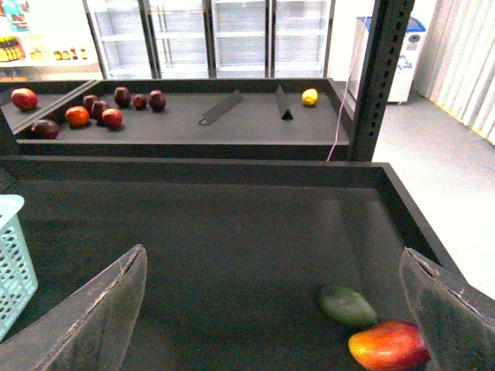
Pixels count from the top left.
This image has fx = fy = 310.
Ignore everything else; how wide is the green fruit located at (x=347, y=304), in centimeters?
Close to 5.6 cm.
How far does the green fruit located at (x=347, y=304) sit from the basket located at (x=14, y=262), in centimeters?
Somewhere around 54.7 cm.
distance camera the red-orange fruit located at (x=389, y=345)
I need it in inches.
16.9 in or so.
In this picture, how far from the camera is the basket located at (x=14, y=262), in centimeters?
About 50.2 cm from the camera.
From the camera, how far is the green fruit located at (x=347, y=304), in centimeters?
It's roughly 48.8 cm from the lens.
